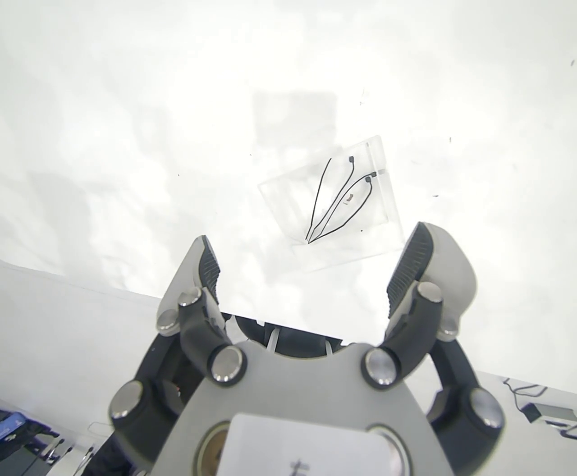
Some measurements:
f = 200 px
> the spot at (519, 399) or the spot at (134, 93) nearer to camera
the spot at (134, 93)
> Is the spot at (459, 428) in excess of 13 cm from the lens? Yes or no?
no
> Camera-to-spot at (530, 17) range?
approx. 12.3 cm
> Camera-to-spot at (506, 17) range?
approx. 12.5 cm
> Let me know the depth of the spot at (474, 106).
approx. 14.8 cm
